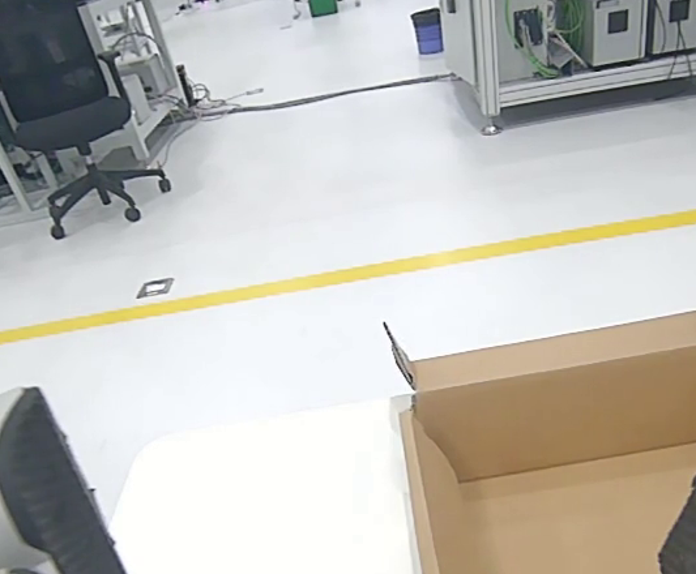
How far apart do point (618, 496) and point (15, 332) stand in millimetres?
2488

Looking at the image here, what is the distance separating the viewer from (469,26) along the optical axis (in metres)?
3.112

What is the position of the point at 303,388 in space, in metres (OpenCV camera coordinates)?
(-0.124, 0.282, 1.747)

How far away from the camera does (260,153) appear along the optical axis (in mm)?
3514

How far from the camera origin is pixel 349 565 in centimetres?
35.8

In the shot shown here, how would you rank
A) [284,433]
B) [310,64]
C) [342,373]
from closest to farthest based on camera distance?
[284,433] → [342,373] → [310,64]

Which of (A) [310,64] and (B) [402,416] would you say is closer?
(B) [402,416]

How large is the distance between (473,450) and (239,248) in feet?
7.493

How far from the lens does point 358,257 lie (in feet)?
7.712

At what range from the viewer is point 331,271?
2291 millimetres

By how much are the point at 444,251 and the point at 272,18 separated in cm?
458.0

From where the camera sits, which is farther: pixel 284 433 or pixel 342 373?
pixel 342 373

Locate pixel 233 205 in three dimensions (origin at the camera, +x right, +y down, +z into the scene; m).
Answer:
(-0.520, -0.361, 2.988)

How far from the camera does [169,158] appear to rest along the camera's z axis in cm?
374.5

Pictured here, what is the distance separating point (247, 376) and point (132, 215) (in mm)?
1506

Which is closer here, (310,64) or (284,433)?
(284,433)

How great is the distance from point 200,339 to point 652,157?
6.300 ft

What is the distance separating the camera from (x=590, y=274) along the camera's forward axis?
1.959 m

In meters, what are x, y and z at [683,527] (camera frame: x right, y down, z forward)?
(0.059, 0.041, 0.100)

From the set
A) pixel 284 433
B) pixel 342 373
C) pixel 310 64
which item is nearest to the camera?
pixel 284 433

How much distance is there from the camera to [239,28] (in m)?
6.035

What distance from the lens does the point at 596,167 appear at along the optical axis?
2.619m

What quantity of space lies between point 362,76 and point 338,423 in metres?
4.128
